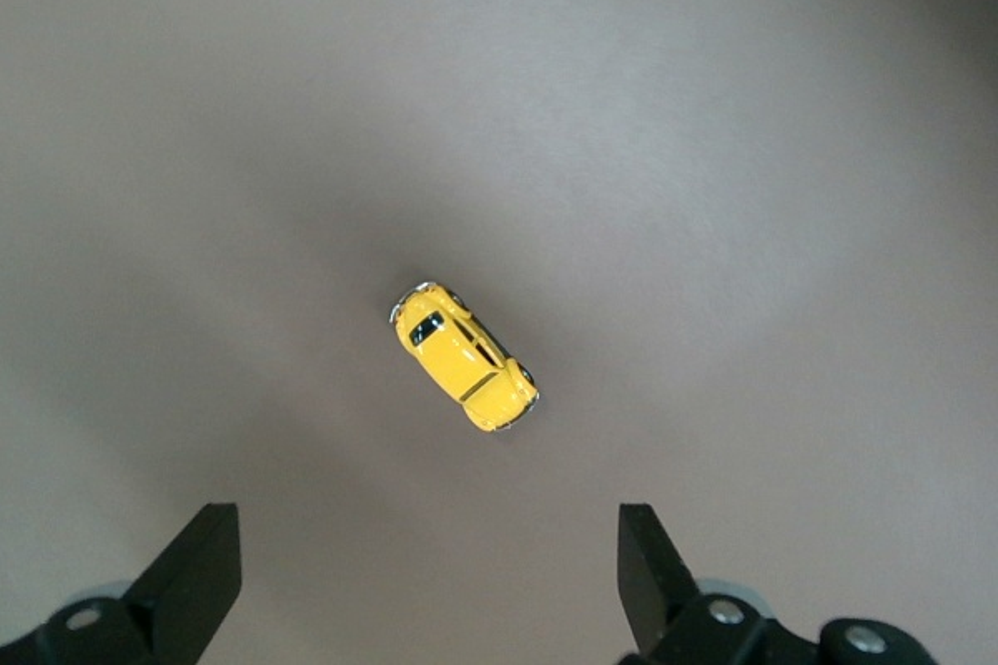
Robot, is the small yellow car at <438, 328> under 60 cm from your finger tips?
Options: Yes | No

Yes

